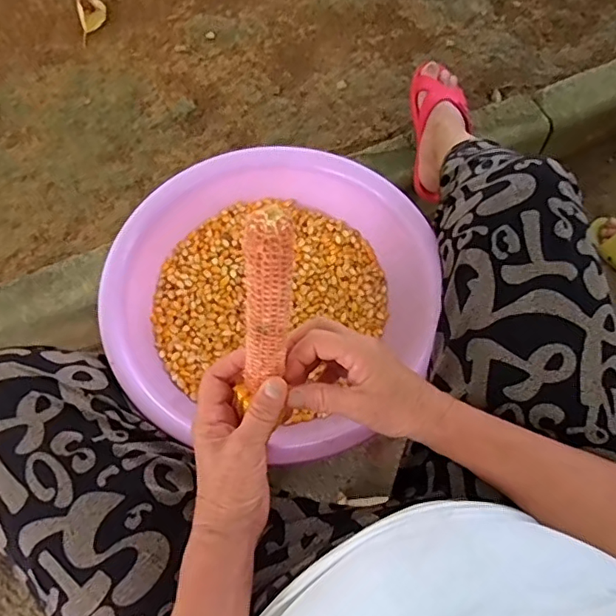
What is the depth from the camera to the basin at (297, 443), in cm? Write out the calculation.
Opposite edges: (97, 304), (442, 304)
True size across the line of sight ≈ 35.8 cm
Size in pixels = 442 - 97 = 345 px
Focal length ≈ 540 px
Depth = focal length * true size / size in pixels = 540 * 35.8 / 345 = 56.0 cm
